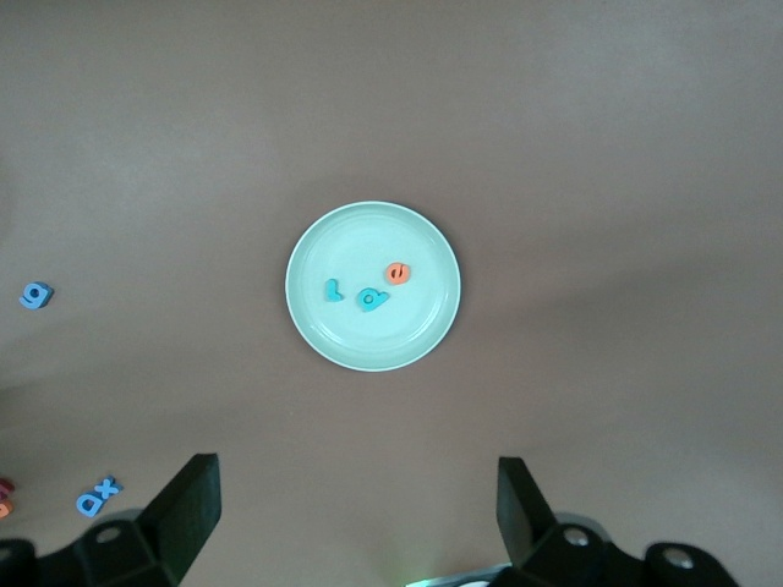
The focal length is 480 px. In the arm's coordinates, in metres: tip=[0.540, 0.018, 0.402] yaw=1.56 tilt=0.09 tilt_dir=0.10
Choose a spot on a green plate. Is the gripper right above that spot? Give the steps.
Green plate: pixel (316, 332)
Spot straight below the gripper: (378, 274)
Error right in the image ≈ -0.075 m
Error up in the image ≈ -0.067 m
Image right, in the arm's axes = (cos(yaw), sin(yaw)) = (cos(1.56), sin(1.56)) = (0.011, 1.000)
Image up, in the arm's axes = (-sin(yaw), cos(yaw)) = (-1.000, 0.011)
Move = error right * image right + error up * image up = -0.075 * (0.011, 1.000) + (-0.067) * (-1.000, 0.011) = (0.066, -0.076) m
Goal = tip + move = (0.540, 0.018) + (0.066, -0.076) = (0.606, -0.058) m
Length of the move = sqrt(0.066^2 + (-0.076)^2) = 0.101 m
Lined up (within 0.02 m)? 0.101 >= 0.02, so no
